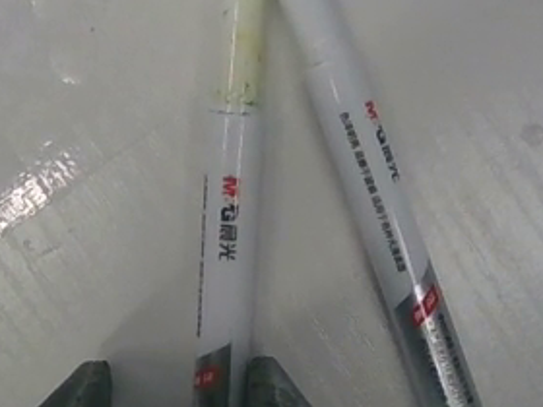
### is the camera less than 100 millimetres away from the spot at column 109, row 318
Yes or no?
No.

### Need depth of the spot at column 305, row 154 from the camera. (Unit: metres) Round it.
About 0.14 metres.

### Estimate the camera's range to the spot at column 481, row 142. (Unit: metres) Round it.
About 0.14 metres.

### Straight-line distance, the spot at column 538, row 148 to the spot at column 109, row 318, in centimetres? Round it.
About 9 centimetres.

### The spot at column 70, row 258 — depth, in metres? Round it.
About 0.14 metres.

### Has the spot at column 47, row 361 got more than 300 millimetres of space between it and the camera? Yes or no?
No.

